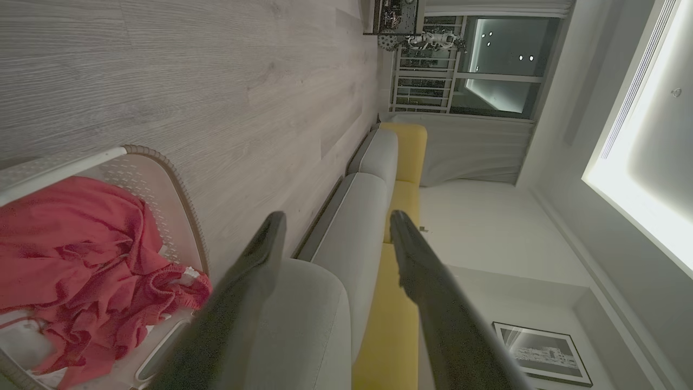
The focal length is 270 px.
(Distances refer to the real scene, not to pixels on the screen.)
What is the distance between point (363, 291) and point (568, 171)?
3172 mm

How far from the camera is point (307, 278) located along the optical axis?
725mm

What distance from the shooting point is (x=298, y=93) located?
107.5cm

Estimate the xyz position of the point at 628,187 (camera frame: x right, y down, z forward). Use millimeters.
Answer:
(2692, 21, 2359)

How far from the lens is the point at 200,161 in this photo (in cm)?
60.6

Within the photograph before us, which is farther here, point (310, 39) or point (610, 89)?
point (610, 89)

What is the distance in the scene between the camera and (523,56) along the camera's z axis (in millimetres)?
3321

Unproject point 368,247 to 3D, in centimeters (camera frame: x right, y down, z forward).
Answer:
(11.9, 30.5, 130.7)

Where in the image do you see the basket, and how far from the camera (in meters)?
(162, 178), 0.360 meters

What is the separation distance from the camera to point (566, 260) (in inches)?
94.27

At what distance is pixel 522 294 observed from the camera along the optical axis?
7.543 feet

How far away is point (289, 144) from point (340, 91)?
2.633 ft

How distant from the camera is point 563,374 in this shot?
1819 mm

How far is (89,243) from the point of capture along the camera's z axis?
1.001ft

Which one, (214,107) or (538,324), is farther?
(538,324)

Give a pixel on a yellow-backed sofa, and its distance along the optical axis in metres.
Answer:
[406, 157], 3.155 metres

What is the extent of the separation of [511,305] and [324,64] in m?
2.560

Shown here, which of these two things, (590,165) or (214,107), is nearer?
(214,107)

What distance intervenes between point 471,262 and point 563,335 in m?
0.888
